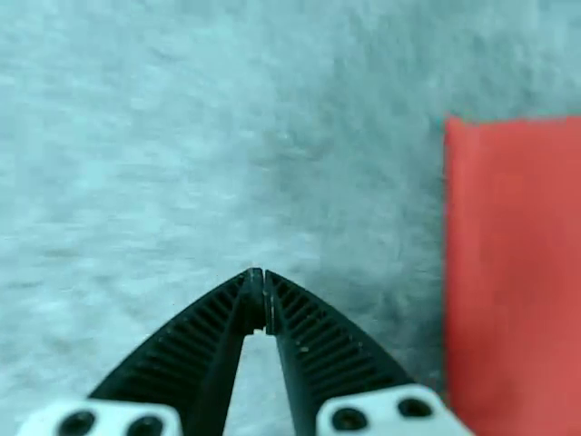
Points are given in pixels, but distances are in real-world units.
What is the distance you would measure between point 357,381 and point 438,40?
11.0 cm

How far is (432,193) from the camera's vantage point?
0.482ft

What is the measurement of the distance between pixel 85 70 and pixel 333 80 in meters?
0.082

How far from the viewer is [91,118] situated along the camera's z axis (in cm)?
14.0

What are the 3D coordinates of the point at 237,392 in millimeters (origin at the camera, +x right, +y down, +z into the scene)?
(-16, 71, 163)

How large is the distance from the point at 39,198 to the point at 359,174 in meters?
0.113

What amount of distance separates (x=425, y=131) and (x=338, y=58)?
0.128 feet

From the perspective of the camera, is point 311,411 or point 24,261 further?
point 24,261

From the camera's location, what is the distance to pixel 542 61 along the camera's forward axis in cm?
13.9

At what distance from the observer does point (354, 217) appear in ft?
0.487

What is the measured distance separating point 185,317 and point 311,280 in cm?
6.1

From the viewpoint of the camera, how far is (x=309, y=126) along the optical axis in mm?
141

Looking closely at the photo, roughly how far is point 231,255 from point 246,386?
0.054m

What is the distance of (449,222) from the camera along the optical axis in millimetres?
147

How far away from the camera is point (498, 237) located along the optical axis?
14.7cm

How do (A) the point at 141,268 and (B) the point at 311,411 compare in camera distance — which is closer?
(B) the point at 311,411

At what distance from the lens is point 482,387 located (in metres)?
0.159

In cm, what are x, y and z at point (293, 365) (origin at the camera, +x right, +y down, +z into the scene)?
(0.3, 3.4, 9.1)

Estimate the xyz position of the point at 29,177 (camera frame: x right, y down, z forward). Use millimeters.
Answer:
(-87, -12, 145)

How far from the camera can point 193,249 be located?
15.0 cm
